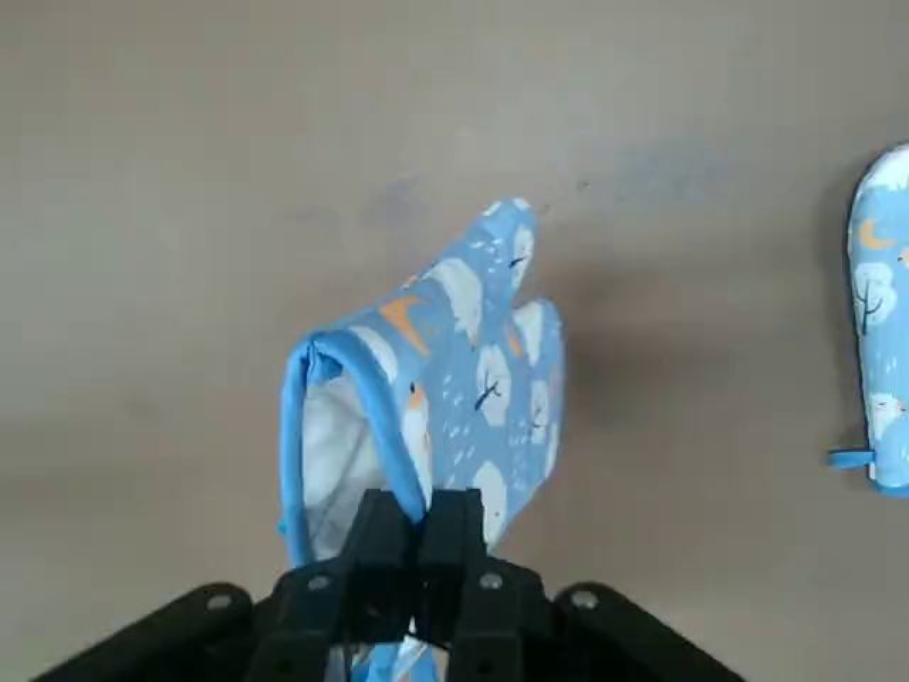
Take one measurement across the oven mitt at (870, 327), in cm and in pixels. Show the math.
Physical span ≈ 23.4 cm
Opposite edges: (870, 171), (870, 478)
Span in pixels = 478 − 171 = 307 px
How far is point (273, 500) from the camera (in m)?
0.574
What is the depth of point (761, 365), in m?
0.431
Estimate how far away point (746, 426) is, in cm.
44.7
